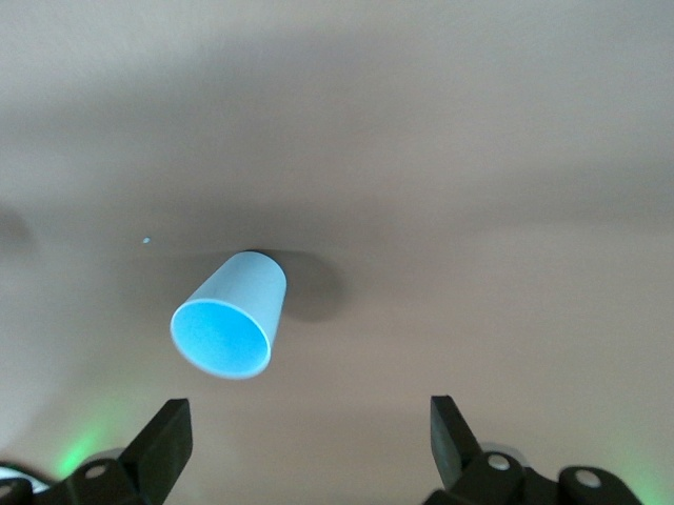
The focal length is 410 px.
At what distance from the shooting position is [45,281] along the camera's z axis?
0.41 meters

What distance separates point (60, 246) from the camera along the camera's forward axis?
385 millimetres

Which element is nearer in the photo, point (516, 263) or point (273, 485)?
point (516, 263)

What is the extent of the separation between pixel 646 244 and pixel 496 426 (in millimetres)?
236

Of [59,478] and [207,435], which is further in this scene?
[59,478]

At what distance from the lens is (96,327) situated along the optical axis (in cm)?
44.0

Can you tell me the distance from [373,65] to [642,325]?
29.6 centimetres

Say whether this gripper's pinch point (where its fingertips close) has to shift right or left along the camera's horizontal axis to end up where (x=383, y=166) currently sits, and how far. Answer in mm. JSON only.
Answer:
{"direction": "right", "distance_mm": 43}

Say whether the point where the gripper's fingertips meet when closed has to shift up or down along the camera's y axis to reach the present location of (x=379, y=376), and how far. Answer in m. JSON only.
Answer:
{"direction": "down", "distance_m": 0.064}

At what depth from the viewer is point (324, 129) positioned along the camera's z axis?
28.6 centimetres

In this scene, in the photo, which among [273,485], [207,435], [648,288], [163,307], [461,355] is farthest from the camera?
[273,485]

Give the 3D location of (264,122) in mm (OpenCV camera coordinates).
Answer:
(-53, -94, 291)

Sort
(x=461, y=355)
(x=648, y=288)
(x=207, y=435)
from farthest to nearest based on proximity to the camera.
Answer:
(x=207, y=435), (x=461, y=355), (x=648, y=288)

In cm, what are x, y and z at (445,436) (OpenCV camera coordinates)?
(3.3, 5.6, 12.6)

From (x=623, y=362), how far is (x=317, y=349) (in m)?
0.28

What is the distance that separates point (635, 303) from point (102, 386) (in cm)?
57.0

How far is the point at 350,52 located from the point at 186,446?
23.5 centimetres

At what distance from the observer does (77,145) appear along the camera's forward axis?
0.33m

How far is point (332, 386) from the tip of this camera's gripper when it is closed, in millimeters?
280

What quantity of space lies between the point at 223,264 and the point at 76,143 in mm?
152

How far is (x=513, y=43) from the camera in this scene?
9.44 inches

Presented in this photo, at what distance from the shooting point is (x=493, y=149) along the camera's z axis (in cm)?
27.4

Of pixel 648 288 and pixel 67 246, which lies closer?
pixel 648 288

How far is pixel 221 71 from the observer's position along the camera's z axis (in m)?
0.28

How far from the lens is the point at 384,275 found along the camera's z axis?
34.5 cm

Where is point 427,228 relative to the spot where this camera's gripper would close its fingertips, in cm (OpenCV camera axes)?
(7.8, -7.9, 15.1)

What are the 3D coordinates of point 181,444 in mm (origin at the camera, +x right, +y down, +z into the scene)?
(-55, 66, 140)
